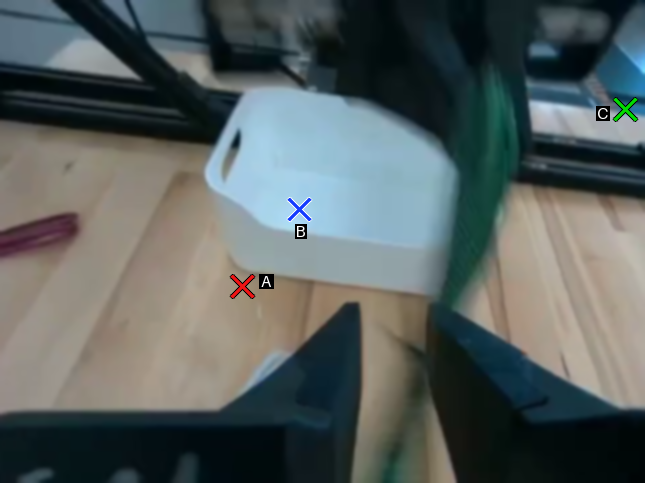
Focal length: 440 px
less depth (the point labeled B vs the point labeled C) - The point labeled B.
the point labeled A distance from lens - 32.5 cm.
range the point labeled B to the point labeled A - 9.1 cm.
